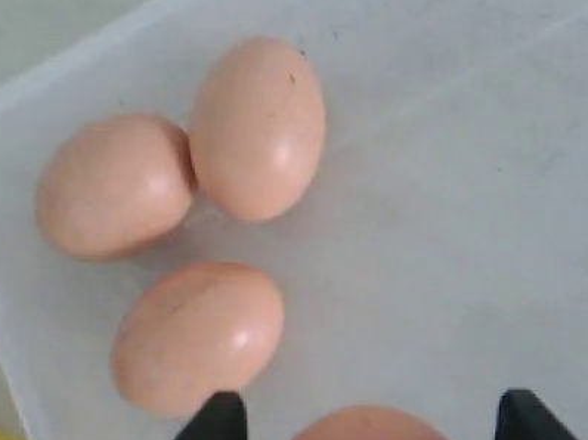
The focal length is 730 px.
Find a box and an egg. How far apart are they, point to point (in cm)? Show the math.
Box: at (572, 110), depth ≈ 24.7 cm
Egg: at (259, 118), depth ≈ 21.6 cm
Offset in the image plane ≈ 10.1 cm
Depth offset = 24.7 - 21.6 = 3.1 cm
Distance = √(offset in the image plane² + depth offset²) = √(10.1² + 3.1²) = 10.6 cm
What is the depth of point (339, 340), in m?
0.252
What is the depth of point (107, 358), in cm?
26.7
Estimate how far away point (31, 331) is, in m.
0.274
